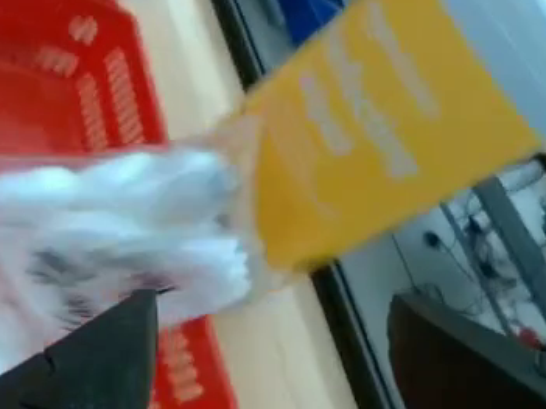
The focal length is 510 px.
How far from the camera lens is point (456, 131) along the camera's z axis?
228mm

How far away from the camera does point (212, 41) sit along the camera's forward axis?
0.449 m

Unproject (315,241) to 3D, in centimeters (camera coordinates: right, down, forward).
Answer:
(2.2, 2.1, 27.8)

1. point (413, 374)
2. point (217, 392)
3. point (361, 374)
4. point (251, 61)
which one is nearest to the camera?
point (413, 374)

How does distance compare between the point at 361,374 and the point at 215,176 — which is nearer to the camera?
the point at 215,176

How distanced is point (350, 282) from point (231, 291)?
0.190 metres

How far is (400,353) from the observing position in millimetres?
97

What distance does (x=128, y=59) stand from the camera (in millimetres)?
275

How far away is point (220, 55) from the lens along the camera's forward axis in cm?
44.5

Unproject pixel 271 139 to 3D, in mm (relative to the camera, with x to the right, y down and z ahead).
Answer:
(-1, -32, 251)

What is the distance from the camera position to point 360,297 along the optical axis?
0.369m

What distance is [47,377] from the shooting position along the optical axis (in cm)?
6.3

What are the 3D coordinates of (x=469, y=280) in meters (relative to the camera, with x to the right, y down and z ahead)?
(1.036, 0.410, 2.773)

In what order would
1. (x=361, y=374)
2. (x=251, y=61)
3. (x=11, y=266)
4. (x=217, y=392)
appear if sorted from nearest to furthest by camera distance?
(x=11, y=266) < (x=217, y=392) < (x=361, y=374) < (x=251, y=61)

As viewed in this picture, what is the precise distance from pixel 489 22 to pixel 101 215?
16.3 centimetres

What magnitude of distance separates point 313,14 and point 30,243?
2.654 m

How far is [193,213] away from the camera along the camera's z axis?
19.3 cm

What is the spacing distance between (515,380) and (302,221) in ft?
0.670

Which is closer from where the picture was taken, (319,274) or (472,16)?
(472,16)

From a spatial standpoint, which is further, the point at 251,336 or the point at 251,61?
the point at 251,61

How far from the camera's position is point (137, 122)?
10.12 inches

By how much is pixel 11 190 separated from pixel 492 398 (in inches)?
5.80

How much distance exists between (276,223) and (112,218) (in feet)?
0.382
